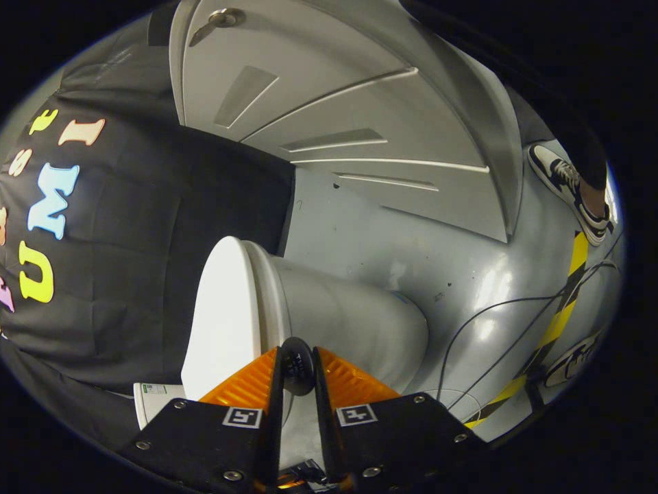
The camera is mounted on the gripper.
the depth at the point at column 148, row 202 in centimetres? Digits only.
68.2
What's the distance to the point at column 254, row 207 from the camera position in centimetres? Digits only.
101.6
Checking: how far is the point at column 164, row 387 from my camera right now in centimetres? Digits only.
31.0
Which is at less depth: the point at column 479, row 320 or the point at column 157, row 204?
point at column 479, row 320
How much distance separates the camera from the point at column 190, row 309 in centimetres? Digits only.
82.6
